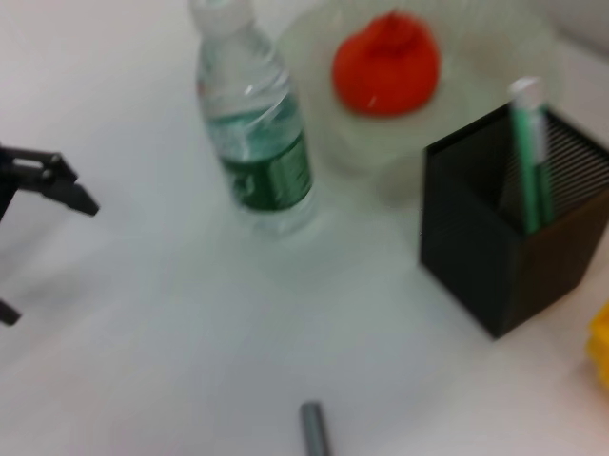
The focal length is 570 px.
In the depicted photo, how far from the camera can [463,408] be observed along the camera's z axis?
326 millimetres

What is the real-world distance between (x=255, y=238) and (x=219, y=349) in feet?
0.290

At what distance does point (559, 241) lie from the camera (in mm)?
289

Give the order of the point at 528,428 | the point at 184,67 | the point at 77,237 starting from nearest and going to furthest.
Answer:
the point at 528,428 < the point at 77,237 < the point at 184,67

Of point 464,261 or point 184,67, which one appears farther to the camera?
point 184,67

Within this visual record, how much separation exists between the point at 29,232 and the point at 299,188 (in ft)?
0.723

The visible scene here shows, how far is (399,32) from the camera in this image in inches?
17.18

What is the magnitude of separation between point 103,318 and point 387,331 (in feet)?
0.623

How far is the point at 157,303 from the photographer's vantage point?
0.392 m

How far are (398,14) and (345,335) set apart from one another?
245 millimetres

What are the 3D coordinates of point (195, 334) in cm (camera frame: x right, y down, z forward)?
(-7.4, 6.8, 37.3)

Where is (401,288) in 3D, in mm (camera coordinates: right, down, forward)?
(59, 39, 377)

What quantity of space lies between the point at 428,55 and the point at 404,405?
26.8 centimetres

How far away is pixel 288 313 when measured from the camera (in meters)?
0.375

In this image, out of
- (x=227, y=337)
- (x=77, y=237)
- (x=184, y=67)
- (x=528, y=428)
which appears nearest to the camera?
(x=528, y=428)

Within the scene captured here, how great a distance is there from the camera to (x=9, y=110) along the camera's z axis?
54.9 centimetres

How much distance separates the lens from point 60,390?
36.1cm

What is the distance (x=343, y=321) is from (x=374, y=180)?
123mm

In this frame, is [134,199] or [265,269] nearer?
[265,269]

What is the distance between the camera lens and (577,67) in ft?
1.584

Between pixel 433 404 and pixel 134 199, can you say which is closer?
pixel 433 404

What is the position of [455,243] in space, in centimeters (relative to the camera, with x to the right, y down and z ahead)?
(8.1, 0.8, 32.4)

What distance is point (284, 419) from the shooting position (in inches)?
13.12
